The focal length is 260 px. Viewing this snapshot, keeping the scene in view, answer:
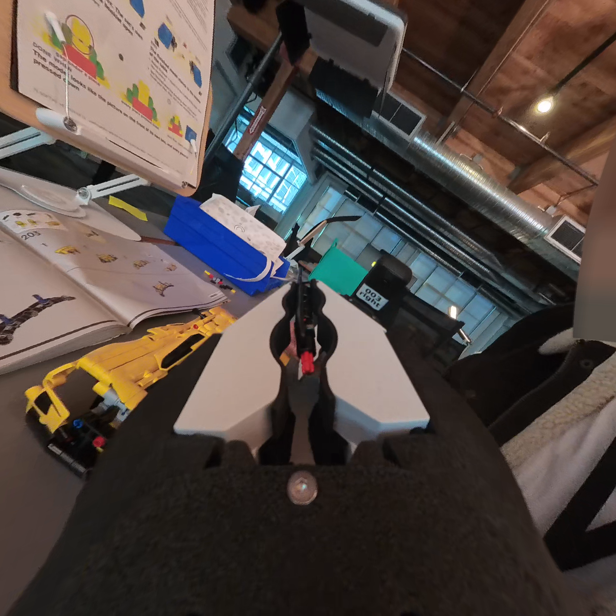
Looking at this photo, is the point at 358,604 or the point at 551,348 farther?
the point at 551,348

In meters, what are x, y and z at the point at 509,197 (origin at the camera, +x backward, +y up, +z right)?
(-3.207, 1.371, 2.494)

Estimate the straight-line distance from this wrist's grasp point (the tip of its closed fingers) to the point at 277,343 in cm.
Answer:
6.5

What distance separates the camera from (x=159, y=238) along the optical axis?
58.0 centimetres

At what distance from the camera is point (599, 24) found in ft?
6.44

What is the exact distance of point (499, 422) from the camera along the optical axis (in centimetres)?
28.3

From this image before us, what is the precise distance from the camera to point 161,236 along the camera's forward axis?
0.59 meters

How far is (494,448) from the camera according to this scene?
61mm

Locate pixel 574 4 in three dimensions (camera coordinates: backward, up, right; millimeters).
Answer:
(-1947, 2290, 2010)

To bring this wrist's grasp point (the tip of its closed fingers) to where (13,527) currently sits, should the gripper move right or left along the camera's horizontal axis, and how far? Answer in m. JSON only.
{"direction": "left", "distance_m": 0.135}

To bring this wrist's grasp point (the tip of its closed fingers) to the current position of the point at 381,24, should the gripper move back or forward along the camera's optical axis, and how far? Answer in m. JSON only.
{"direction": "forward", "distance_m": 0.408}

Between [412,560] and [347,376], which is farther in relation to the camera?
[347,376]

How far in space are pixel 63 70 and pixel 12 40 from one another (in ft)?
0.13

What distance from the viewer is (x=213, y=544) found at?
0.140 feet

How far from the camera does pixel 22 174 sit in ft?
1.36

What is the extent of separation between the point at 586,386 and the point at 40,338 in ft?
1.58

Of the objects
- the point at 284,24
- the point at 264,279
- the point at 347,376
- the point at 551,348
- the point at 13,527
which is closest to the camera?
the point at 347,376

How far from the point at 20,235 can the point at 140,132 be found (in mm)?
212

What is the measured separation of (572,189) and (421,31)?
271.5 cm

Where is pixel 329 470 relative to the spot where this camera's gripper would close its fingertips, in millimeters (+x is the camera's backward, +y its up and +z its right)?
(100, -47, 4)

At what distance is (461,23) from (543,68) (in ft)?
2.94

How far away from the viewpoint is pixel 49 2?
0.818 ft

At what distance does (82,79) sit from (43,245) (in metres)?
0.19

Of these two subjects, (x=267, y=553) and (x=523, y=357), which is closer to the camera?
(x=267, y=553)

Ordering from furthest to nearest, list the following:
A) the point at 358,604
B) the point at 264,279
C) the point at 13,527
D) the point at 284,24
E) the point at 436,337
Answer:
the point at 436,337, the point at 284,24, the point at 264,279, the point at 13,527, the point at 358,604

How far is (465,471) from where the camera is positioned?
0.184ft

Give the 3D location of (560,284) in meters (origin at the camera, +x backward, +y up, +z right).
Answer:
(-4.523, 0.413, 4.422)
